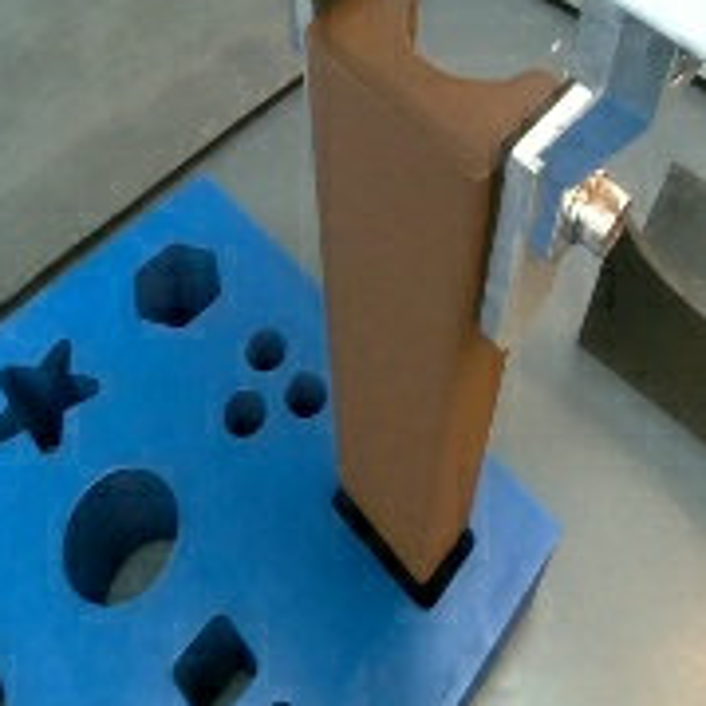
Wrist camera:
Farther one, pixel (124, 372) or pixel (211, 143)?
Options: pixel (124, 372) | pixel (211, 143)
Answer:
pixel (211, 143)
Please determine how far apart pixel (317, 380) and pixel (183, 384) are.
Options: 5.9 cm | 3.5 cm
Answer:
5.9 cm
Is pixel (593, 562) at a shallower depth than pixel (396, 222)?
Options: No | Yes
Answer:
No
